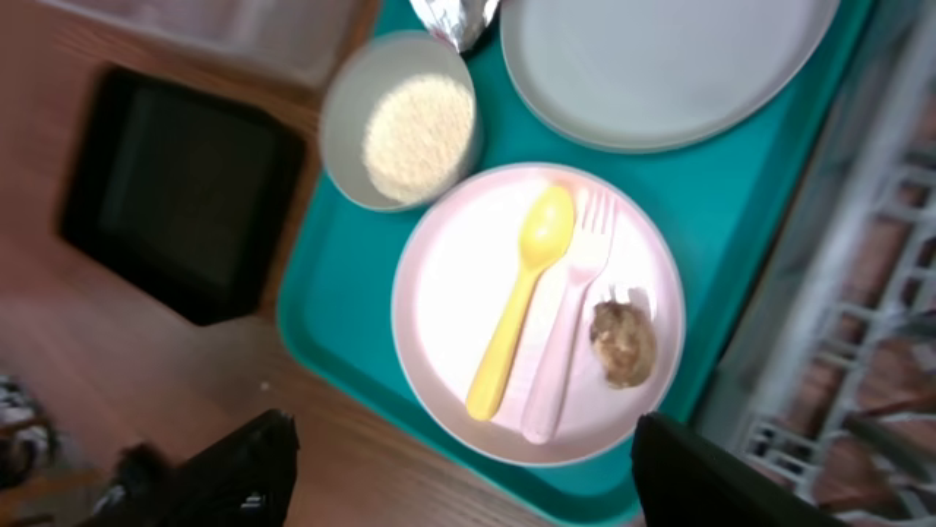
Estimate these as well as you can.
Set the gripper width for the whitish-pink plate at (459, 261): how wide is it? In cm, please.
18.6 cm
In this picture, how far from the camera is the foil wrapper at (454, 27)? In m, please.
0.328 m
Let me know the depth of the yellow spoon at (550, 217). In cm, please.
30.1 cm
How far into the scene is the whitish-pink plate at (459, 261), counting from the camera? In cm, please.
33.4 cm
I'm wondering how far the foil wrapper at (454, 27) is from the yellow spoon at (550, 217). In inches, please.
5.9 in
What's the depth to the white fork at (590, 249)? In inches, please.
11.6 in
